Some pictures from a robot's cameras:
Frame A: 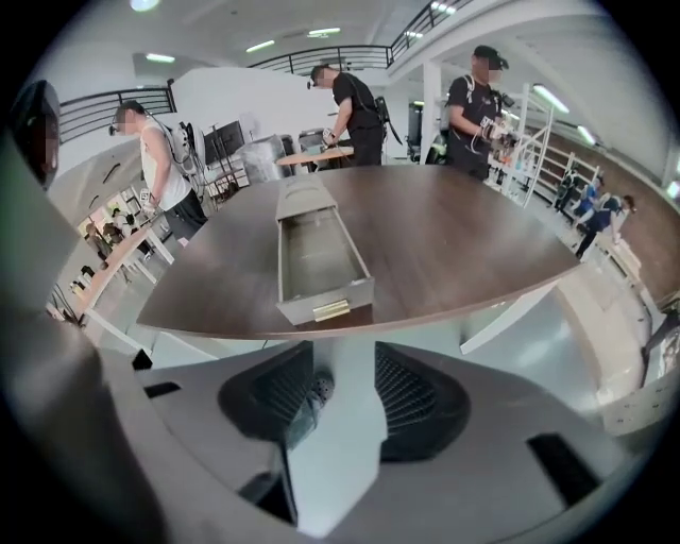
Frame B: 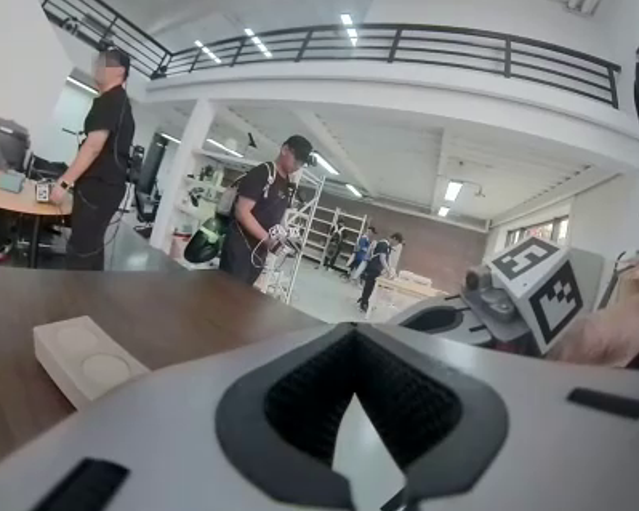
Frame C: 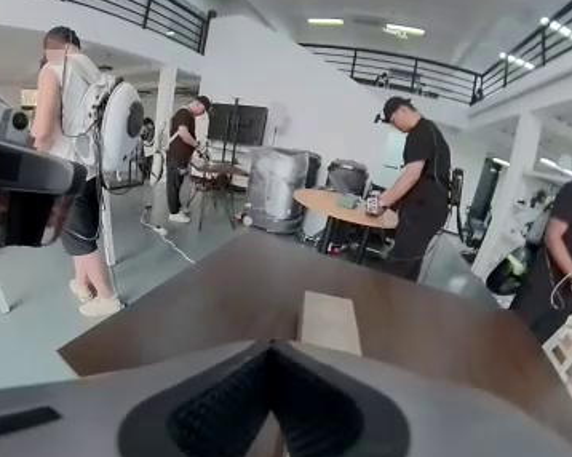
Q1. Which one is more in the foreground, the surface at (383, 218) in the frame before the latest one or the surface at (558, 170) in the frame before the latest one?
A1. surface at (558, 170) in the frame before the latest one

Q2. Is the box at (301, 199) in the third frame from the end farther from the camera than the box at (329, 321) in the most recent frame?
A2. no

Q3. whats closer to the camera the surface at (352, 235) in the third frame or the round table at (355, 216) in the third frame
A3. round table at (355, 216) in the third frame

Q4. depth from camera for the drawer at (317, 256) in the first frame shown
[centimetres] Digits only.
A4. 27.9

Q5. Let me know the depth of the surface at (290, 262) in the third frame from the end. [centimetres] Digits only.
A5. 27.1

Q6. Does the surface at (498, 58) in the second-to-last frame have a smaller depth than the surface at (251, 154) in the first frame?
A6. yes

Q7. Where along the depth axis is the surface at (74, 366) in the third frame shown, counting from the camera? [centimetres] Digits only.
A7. 30.3

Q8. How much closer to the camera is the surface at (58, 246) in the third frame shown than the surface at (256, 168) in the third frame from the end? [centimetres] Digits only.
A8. 33.7

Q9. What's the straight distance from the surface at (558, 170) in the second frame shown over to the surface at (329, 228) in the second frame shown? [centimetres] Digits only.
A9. 477.2

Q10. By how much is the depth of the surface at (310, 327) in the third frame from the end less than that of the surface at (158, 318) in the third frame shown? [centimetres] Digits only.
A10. 27.4

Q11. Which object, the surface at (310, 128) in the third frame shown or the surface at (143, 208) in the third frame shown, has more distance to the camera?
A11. surface at (310, 128) in the third frame shown

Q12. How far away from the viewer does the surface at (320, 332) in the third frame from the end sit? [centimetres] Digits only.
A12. 19.6

